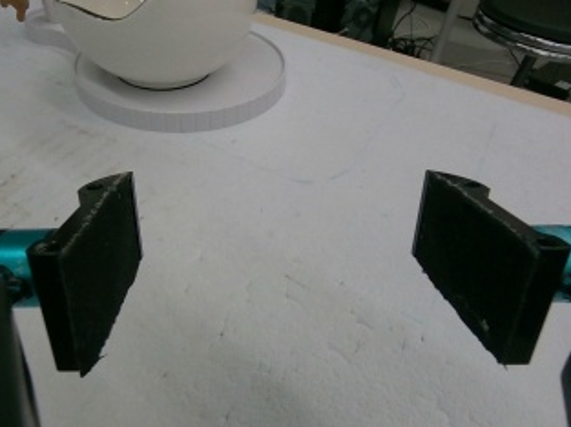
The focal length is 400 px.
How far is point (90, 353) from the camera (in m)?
0.081
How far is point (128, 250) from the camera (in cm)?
10.7
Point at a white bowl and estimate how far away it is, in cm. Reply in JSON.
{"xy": [159, 41], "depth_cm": 23.3}
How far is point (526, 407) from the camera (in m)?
0.151
